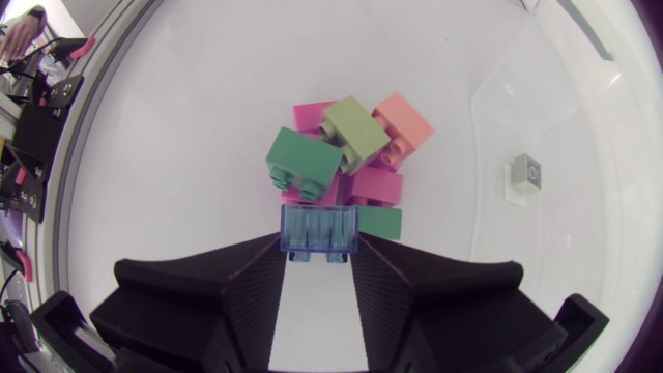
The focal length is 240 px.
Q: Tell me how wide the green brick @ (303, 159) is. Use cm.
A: Around 3.1 centimeters across.
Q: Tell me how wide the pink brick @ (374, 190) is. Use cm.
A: Around 2.2 centimeters across.
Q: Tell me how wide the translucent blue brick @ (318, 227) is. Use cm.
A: Around 1.8 centimeters across.
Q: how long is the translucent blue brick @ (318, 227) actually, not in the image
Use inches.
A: Probably 1.2 inches.
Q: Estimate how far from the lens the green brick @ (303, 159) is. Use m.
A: Approximately 0.106 meters.
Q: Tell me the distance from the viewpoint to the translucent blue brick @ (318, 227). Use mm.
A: 91 millimeters from the camera.
